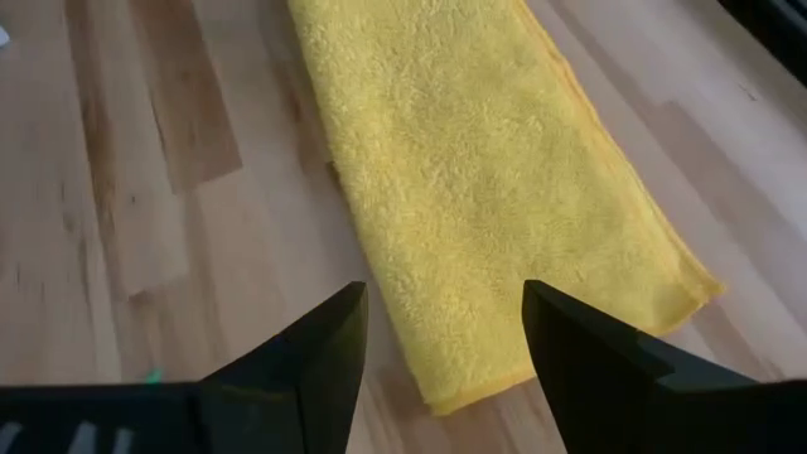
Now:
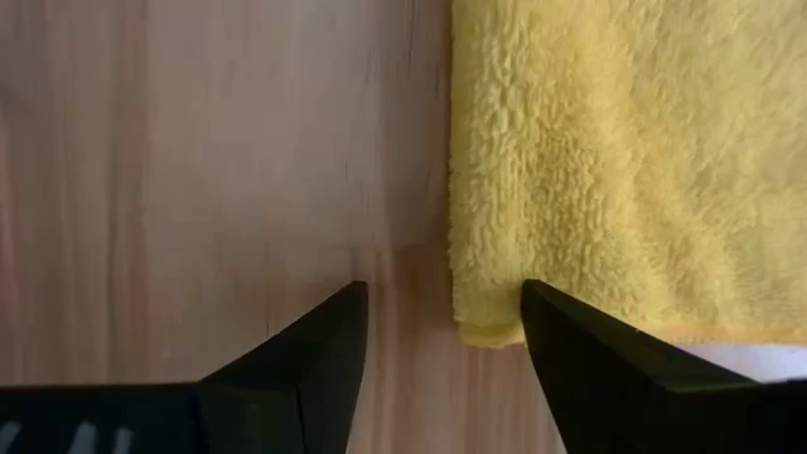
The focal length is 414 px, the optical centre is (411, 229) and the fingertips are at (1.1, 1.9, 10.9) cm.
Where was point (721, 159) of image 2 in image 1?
[540, 252]
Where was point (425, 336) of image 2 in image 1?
[413, 422]
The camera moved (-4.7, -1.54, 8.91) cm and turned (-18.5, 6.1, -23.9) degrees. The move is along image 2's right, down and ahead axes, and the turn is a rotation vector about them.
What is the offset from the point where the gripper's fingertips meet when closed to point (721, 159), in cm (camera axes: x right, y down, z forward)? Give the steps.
In image 1: (540, 252)
Lens distortion: small
With the camera's turn undone = (540, 252) rotated by (18.5, -6.1, 23.9) degrees = (503, 162)
Disparity in x = 503 − 721 = -218 px
Pixels from centre = 503 − 411 = 92 px
Depth = (focal length × move right − pixels from centre × move ahead) / disparity = (414 × (-4.7) − 92 × 8.91) / (-218) = (-1945.8 − 819.72) / (-218) = -2765.52 / (-218) = 12.7 cm
Right of the camera ≈ 9.7 cm
Down from the camera ≈ -2.2 cm
Offset = (right, down, depth) − fingertips = (9.7, -2.2, 12.7) − (1.1, 1.9, 10.9) = (8.6, -4.1, 1.8) cm
Between the fingers? no
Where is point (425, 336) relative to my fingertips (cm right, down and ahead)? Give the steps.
In image 1: (413, 422)
Lens distortion: small
With the camera's turn undone = (413, 422) rotated by (18.5, -6.1, 23.9) degrees = (325, 258)
Disparity in x = 325 − 425 = -100 px
Pixels from centre = 325 − 411 = -86 px
Depth = (focal length × move right − pixels from centre × move ahead) / disparity = (414 × (-4.7) − (-86) × 8.91) / (-100) = (-1945.8 − (-766.26)) / (-100) = -1179.54 / (-100) = 11.8 cm
Right of the camera = (x − centre x) × depth / focal length = (425 − 411) × 11.8 / 414 = 0.4 cm
Down from the camera = (y − centre y) × depth / focal length = (336 − 229) × 11.8 / 414 = 3.0 cm
Offset = (right, down, depth) − fingertips = (0.4, 3.0, 11.8) − (1.1, 1.9, 10.9) = (-0.7, 1.1, 0.9) cm
Between the fingers? maybe
